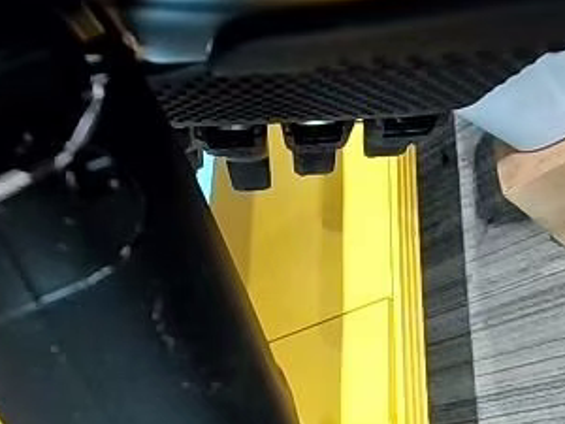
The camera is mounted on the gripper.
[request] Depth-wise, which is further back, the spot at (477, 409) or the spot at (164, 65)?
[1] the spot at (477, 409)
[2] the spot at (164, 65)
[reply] 1
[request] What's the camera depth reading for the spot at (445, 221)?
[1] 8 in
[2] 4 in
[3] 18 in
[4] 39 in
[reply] 4
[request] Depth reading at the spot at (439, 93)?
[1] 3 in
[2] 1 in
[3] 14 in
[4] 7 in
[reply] 1
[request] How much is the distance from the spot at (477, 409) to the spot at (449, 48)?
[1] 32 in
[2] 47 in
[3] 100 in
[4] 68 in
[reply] 1
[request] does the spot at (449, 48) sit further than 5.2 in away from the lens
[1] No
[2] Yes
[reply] 1
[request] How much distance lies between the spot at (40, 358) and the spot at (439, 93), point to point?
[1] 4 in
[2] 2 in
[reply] 2
